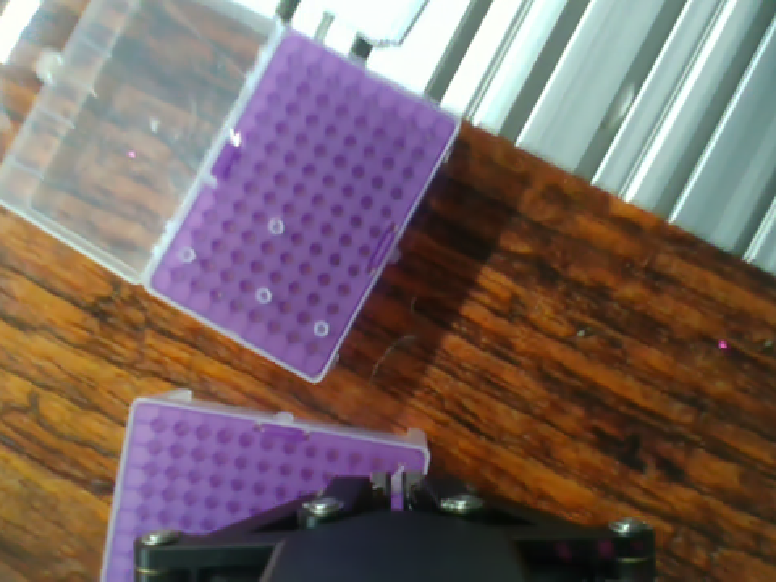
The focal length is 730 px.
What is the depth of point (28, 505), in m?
0.34
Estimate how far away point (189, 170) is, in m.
0.34
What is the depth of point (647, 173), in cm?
34.1
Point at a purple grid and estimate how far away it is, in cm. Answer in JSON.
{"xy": [291, 228], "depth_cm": 29.7}
